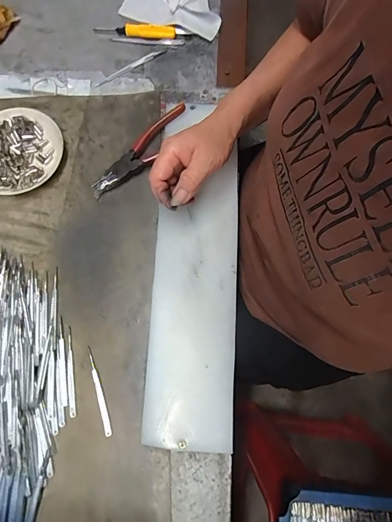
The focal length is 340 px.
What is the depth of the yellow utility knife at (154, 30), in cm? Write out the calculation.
Edge pixels: (116, 29), (190, 34)
Physical span parallel to the image plane ≈ 10.2 cm
Span in the image = √((190 - 116)² + (34 - 29)²) = 74 px
Depth = focal length × physical span / span in the image = 340 × 10.2 / 74 = 46.9 cm
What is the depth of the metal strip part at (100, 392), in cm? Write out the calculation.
Edge pixels: (89, 347), (109, 437)
Physical span parallel to the image plane ≈ 9.9 cm
Span in the image = √((109 - 89)² + (437 - 347)²) = 92 px
Depth = focal length × physical span / span in the image = 340 × 9.9 / 92 = 36.6 cm
